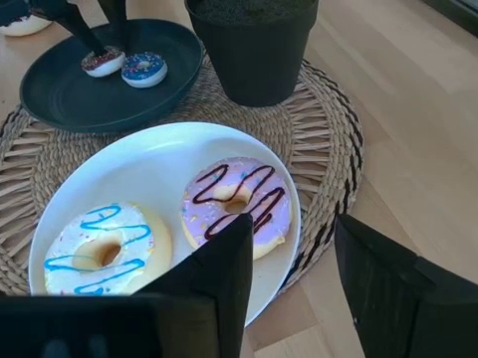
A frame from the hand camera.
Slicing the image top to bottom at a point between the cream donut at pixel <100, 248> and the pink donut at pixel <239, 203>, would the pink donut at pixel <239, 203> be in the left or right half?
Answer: right
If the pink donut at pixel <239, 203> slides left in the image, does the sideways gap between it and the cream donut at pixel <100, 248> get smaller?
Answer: yes
